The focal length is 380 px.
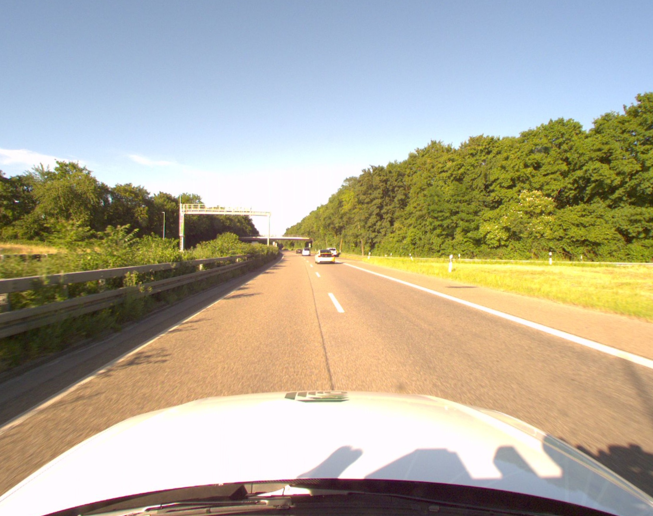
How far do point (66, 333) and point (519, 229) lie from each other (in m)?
39.8

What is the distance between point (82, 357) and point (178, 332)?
5.67 feet

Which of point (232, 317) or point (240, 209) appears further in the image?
point (240, 209)

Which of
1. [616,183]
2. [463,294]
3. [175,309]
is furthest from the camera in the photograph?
[616,183]

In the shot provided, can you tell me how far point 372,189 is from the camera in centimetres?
6212

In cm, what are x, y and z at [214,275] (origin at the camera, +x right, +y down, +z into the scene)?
(-487, 76, 1643)

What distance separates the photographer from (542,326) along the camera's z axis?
752cm

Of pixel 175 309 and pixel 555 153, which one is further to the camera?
pixel 555 153

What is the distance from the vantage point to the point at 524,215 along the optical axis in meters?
38.6

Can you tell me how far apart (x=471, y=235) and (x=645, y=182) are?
1473 cm

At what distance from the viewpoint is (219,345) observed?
6080mm

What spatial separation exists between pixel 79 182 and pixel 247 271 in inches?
2635

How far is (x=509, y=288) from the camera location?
13.8 metres

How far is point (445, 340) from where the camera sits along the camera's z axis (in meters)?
6.37

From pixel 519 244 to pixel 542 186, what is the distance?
651 cm

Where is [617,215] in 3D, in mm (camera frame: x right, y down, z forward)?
(25219, -3726, 34222)

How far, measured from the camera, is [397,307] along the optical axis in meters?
9.97

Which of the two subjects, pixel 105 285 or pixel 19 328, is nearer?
pixel 19 328

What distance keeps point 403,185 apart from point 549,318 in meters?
52.8

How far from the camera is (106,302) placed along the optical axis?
7351 millimetres

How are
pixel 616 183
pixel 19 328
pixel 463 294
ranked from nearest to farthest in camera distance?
pixel 19 328 → pixel 463 294 → pixel 616 183

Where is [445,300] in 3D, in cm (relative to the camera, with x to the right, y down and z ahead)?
(338, 120, 1108)

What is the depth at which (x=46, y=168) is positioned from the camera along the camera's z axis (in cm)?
7619
